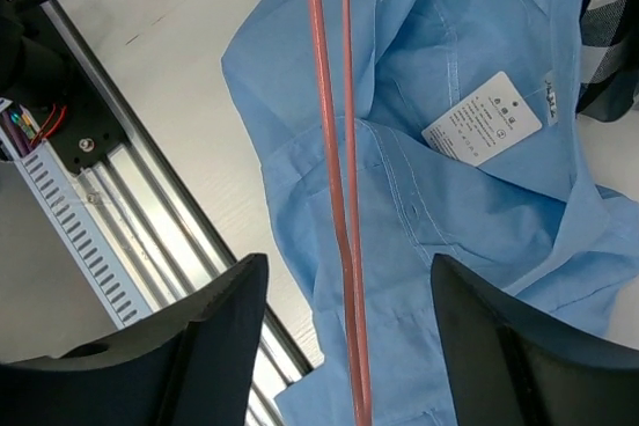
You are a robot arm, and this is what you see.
width (the white paper tag at x=492, y=119):
4.8 centimetres
distance from camera to the white paper tag at x=492, y=119:
33.2 centimetres
the light blue shirt at x=464, y=0 depth (from camera):
35.6 centimetres
